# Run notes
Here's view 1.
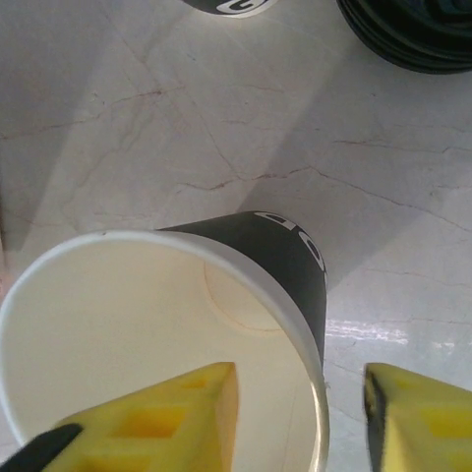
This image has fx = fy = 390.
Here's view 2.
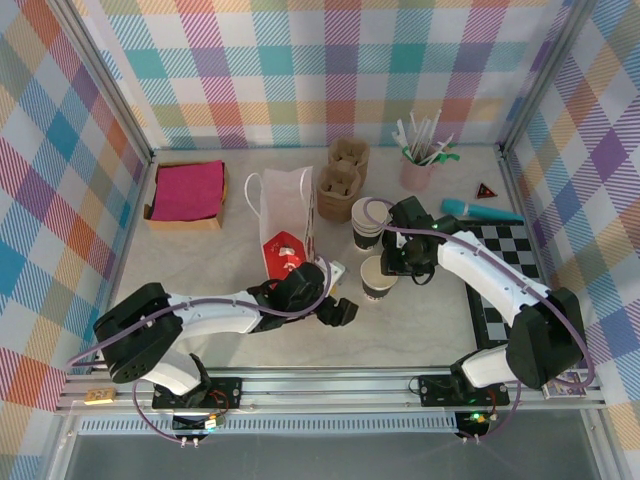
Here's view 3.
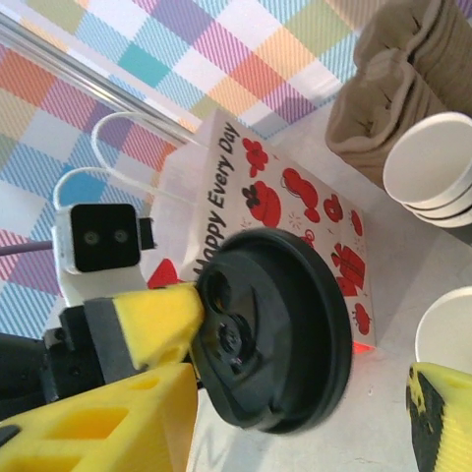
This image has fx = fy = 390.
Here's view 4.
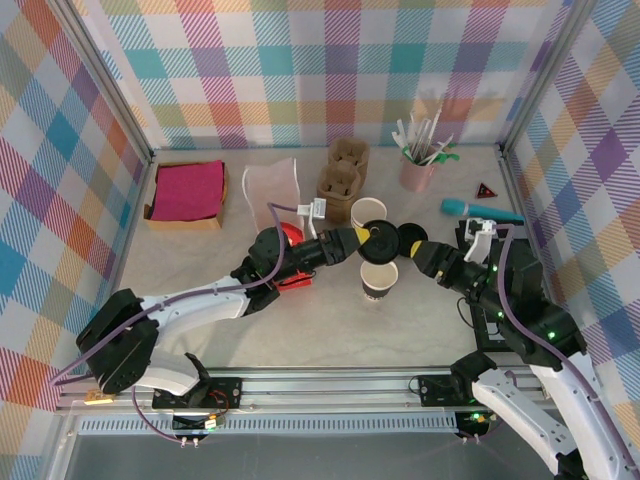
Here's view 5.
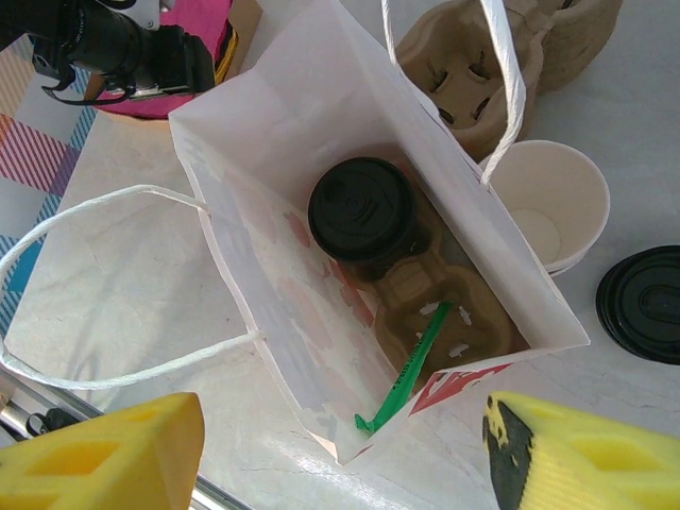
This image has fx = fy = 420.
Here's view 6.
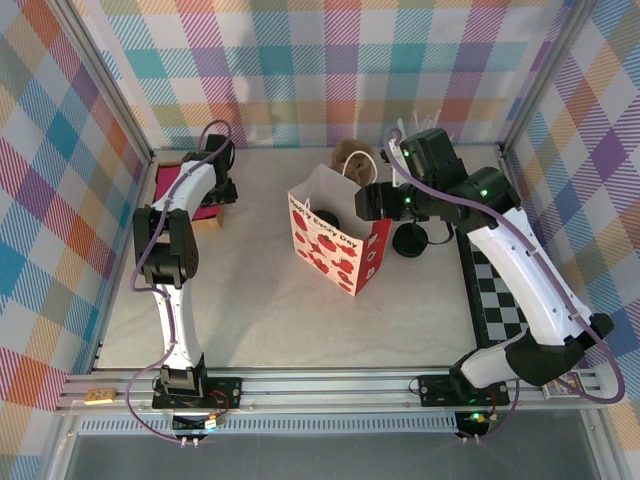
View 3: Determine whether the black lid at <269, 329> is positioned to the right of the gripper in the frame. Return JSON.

{"result": false}

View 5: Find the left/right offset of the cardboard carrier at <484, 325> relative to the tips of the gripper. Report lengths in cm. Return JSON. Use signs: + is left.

{"left_cm": -13.1}

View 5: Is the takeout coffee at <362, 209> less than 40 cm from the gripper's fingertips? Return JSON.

{"result": true}

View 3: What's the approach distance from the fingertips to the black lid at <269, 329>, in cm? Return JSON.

{"result_cm": 4.7}

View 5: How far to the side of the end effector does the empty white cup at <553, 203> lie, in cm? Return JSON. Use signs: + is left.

{"left_cm": -16.7}

